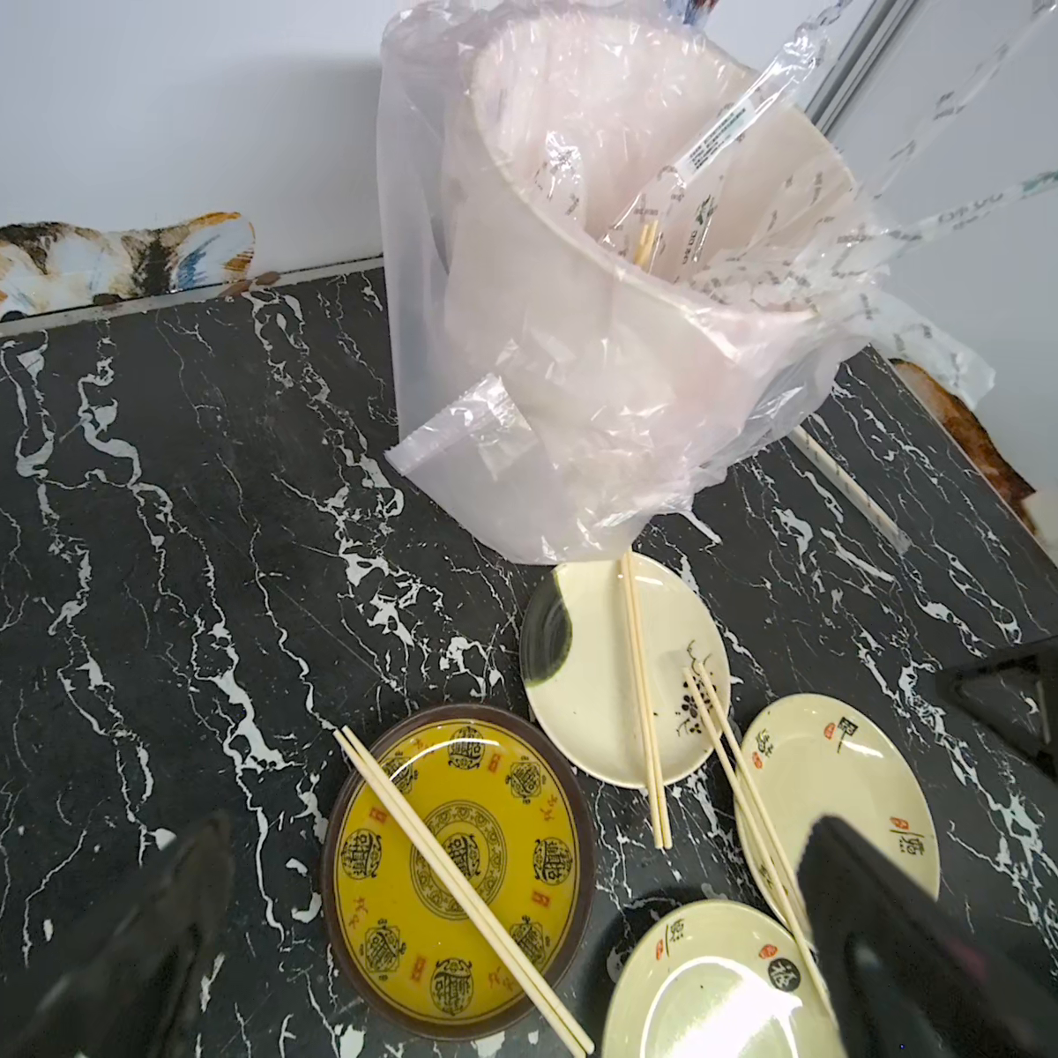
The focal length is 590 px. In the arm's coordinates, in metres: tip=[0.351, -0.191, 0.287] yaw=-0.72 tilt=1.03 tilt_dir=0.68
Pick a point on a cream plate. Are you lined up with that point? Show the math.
Cream plate: at (712, 989)
Spot straight below the gripper: (386, 881)
Error right in the image ≈ 0.187 m
Error up in the image ≈ -0.049 m
Image right, in the arm's axes = (cos(yaw), sin(yaw)) = (cos(-0.72), sin(-0.72)) = (0.752, -0.659)
Image up, in the arm's axes = (-sin(yaw), cos(yaw)) = (0.659, 0.752)
Move = error right · image right + error up · image up = 0.187 · (0.752, -0.659) + (-0.049) · (0.659, 0.752) = (0.108, -0.160) m
Target = tip + move = (0.351, -0.191) + (0.108, -0.160) = (0.459, -0.351) m
Length of the move = √(0.108² + (-0.160)²) = 0.193 m
Lined up (within 0.02 m)? 0.193 ≥ 0.02, so no
